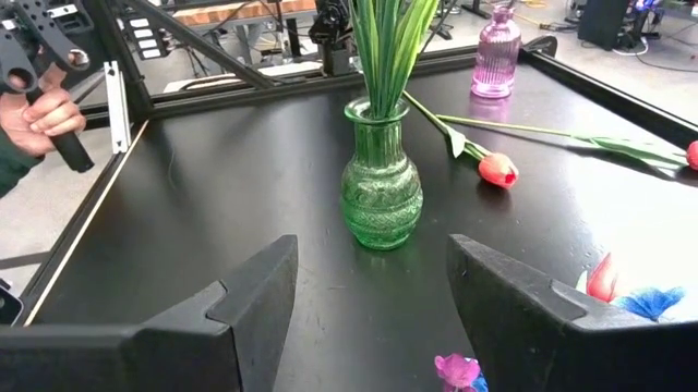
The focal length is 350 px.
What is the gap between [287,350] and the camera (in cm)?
26.2

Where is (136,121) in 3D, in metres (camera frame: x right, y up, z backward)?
(-0.370, 0.124, -0.617)

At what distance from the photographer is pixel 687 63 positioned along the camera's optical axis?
2.569 metres

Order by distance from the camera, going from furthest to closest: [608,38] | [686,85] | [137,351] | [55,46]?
[608,38]
[686,85]
[55,46]
[137,351]

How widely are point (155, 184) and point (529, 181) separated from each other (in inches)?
18.06

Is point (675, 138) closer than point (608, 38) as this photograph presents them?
Yes

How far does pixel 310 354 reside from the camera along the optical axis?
258mm

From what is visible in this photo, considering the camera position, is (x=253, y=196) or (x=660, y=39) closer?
(x=253, y=196)

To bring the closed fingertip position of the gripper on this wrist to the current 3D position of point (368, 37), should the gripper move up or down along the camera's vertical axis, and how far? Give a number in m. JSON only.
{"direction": "up", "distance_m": 0.118}

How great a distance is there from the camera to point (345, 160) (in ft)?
1.516

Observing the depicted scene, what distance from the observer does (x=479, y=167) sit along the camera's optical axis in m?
0.389

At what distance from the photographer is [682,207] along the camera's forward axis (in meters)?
0.340

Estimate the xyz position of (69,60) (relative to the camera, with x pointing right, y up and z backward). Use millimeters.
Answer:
(-282, 133, -355)

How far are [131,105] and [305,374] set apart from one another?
1.857 feet

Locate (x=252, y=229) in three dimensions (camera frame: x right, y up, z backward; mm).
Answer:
(-100, -39, -374)

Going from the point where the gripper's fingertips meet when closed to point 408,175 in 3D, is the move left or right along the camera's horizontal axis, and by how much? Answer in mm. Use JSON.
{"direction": "right", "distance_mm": 40}

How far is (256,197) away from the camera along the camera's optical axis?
417mm

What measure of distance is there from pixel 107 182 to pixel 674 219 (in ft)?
2.131

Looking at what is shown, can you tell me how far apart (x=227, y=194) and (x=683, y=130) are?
55.6 centimetres

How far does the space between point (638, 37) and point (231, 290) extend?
3921 mm

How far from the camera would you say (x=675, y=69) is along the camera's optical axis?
99.32 inches

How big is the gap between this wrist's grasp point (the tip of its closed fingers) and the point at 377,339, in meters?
0.179

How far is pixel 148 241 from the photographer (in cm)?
37.4

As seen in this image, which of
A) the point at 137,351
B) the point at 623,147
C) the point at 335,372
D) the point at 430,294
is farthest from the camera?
the point at 623,147

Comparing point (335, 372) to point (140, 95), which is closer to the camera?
point (335, 372)

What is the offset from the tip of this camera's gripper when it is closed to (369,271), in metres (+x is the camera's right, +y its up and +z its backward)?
(0.009, -0.052, -0.204)

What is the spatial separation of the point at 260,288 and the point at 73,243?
42.3cm
